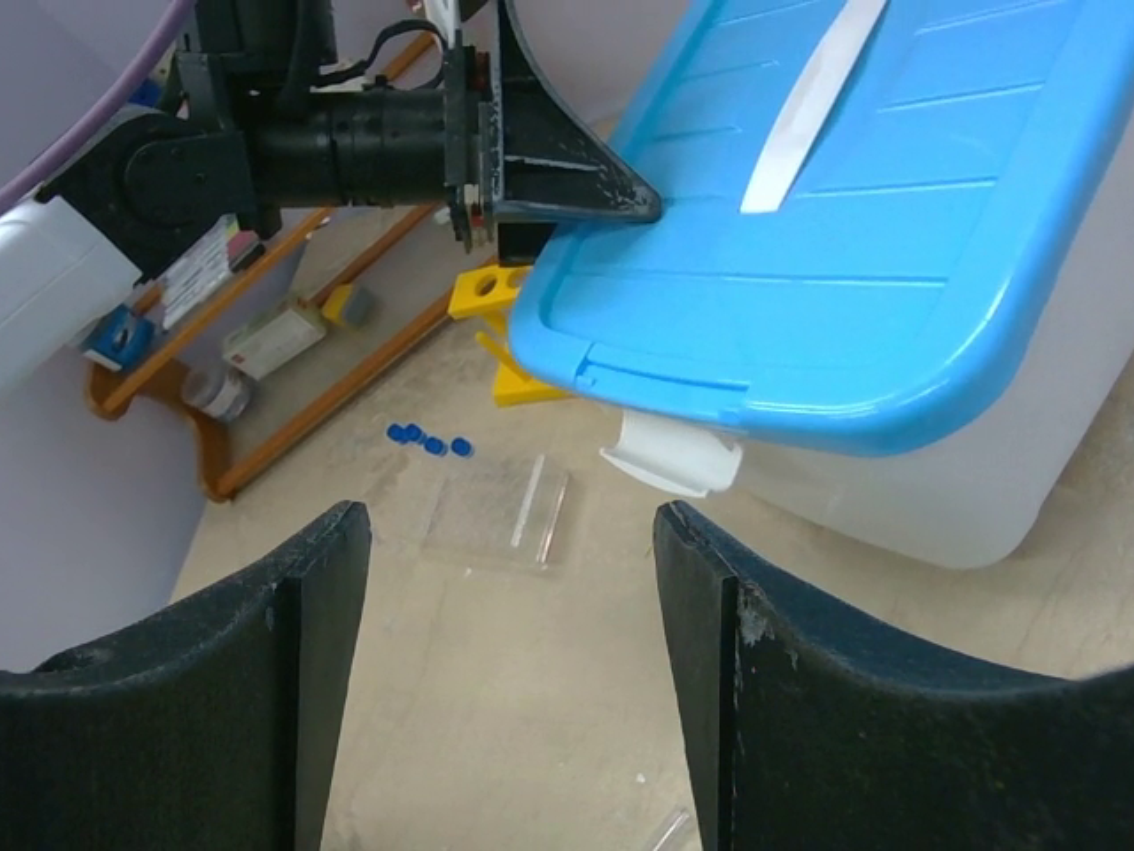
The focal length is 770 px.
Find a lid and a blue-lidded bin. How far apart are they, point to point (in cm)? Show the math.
Lid: at (815, 323), depth ~ 27.6 cm
Blue-lidded bin: at (856, 346), depth ~ 26.0 cm
Gap across the image ~ 1.3 cm
Depth gap = 27.6 - 26.0 = 1.6 cm
Distance = sqrt(gap across the image**2 + depth gap**2) = sqrt(1.3**2 + 1.6**2) = 2.1 cm
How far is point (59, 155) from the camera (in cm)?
31.9
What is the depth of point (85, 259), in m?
0.327
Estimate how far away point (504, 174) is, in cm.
34.4
